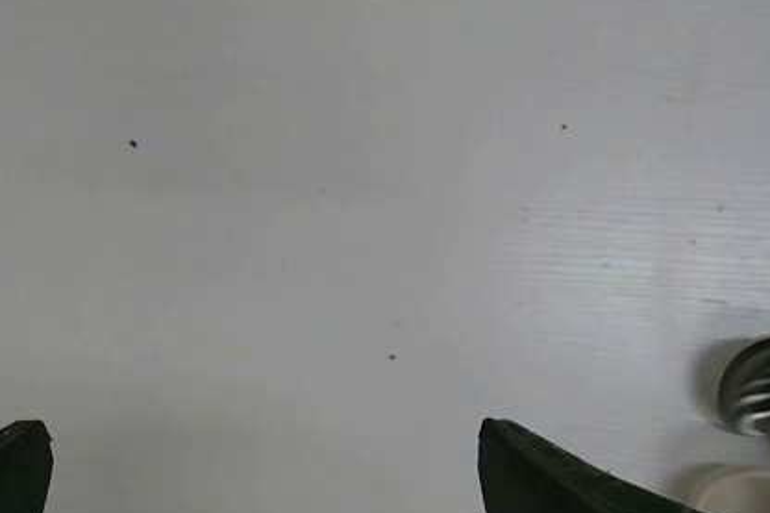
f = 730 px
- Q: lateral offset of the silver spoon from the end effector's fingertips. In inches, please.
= 8.5 to the right
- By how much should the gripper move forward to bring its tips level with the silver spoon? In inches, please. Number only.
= 4.1
